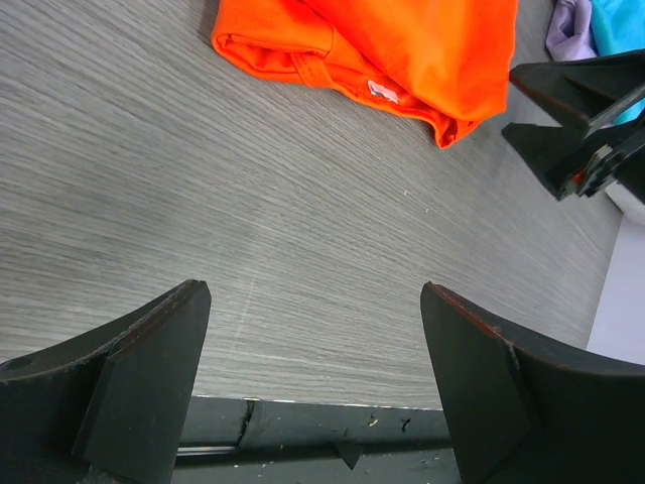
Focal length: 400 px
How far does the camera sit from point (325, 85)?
Maybe 226 mm.
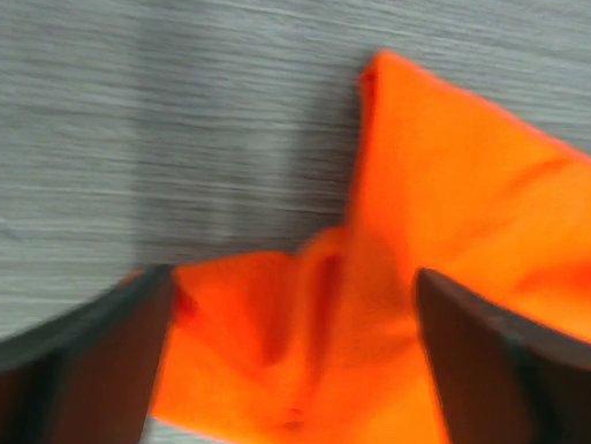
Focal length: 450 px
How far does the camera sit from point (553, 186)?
Maybe 194 mm.
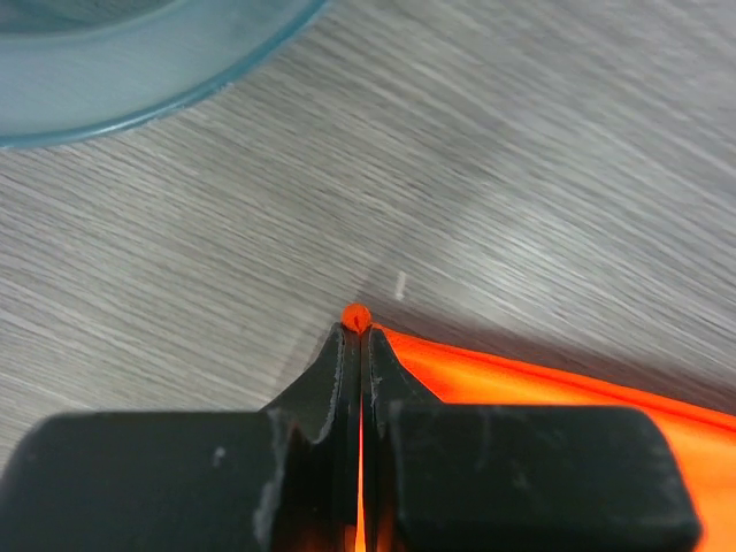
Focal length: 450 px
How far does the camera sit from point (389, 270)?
Maybe 158 mm.
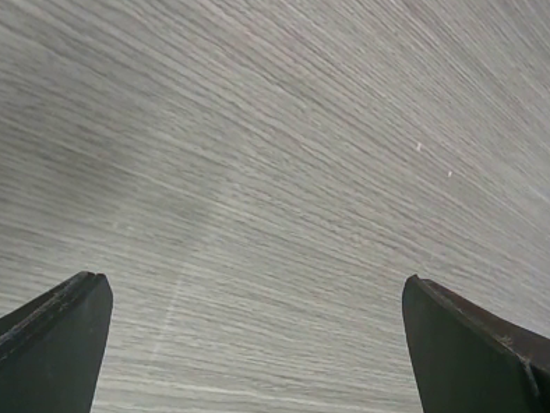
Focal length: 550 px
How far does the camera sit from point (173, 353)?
Maybe 221 mm.
